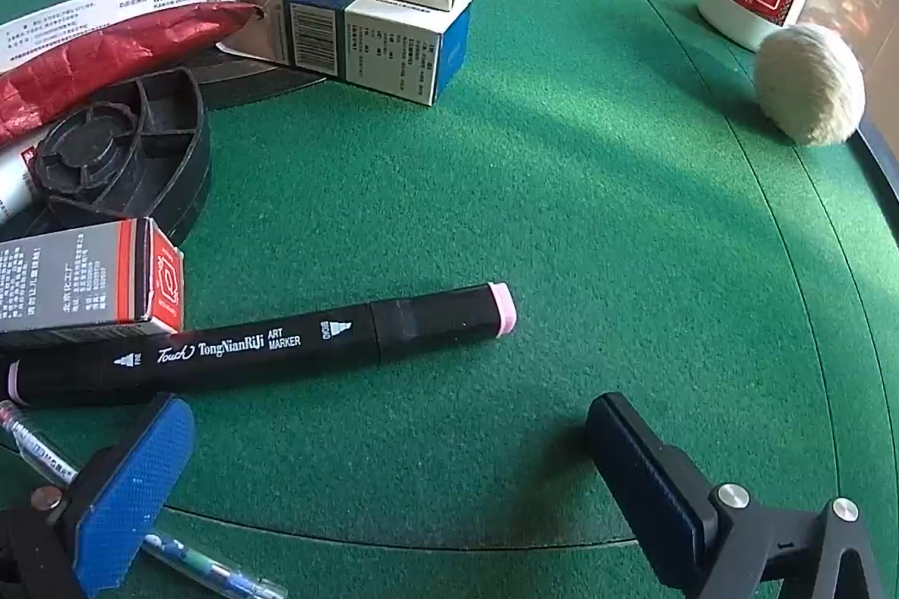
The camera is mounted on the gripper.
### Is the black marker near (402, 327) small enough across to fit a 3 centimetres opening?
Yes

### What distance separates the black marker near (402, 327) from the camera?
Approximately 11.1 centimetres

